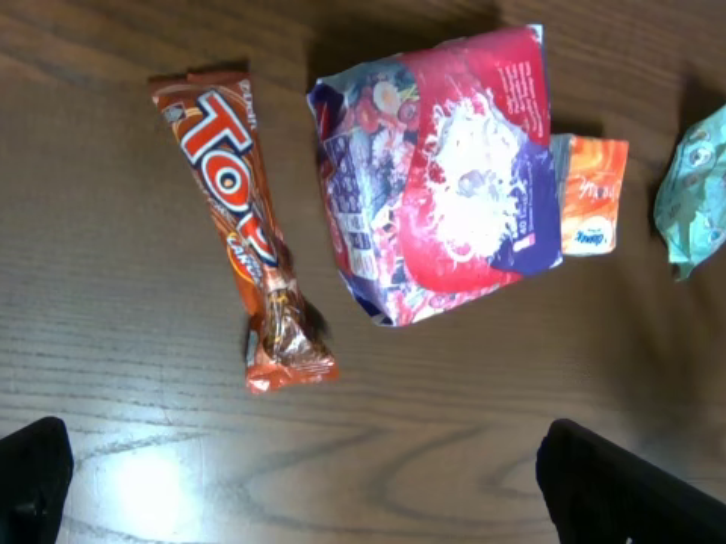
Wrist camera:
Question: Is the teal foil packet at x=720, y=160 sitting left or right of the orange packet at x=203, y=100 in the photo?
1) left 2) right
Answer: 2

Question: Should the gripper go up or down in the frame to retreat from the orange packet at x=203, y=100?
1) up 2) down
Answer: 2

